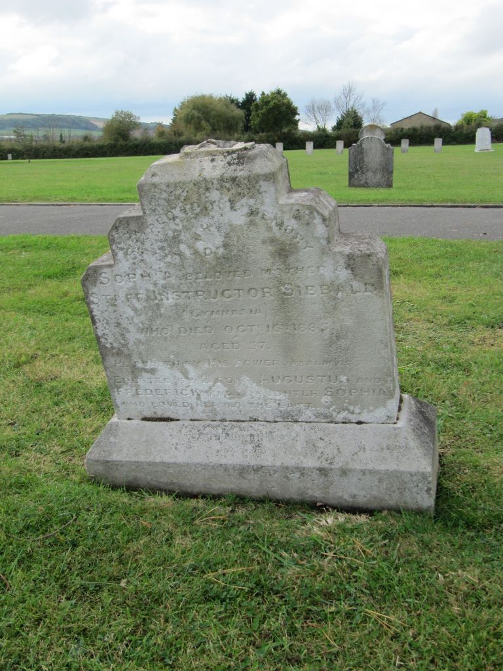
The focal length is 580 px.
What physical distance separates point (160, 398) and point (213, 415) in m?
0.33

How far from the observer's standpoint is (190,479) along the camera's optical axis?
3.21 m

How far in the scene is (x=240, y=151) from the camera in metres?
2.77

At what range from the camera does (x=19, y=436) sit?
3.82 meters

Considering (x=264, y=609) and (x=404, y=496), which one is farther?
(x=404, y=496)

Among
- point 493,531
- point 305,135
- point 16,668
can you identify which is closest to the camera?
point 16,668

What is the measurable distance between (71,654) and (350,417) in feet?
5.56

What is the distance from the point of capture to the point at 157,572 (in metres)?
2.60

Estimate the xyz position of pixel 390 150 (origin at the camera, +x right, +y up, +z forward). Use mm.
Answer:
(3741, 4996, 15562)

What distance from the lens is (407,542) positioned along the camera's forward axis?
106 inches

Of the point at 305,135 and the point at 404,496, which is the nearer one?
the point at 404,496

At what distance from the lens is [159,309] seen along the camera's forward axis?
3.10 m

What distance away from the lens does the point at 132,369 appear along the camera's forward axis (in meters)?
3.27

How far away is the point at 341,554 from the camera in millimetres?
2652

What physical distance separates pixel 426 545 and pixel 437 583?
0.26 m

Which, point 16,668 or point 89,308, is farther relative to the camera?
point 89,308

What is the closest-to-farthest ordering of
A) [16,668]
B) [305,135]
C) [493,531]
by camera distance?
[16,668], [493,531], [305,135]

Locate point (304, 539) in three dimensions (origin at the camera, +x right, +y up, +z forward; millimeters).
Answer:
(254, -971, 2744)

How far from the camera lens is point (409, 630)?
2.23m

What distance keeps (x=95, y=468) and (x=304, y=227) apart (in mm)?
1814

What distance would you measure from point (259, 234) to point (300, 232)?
0.67 feet

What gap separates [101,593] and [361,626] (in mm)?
1102

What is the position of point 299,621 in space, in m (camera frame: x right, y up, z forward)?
(0.19, -1.15, 2.32)
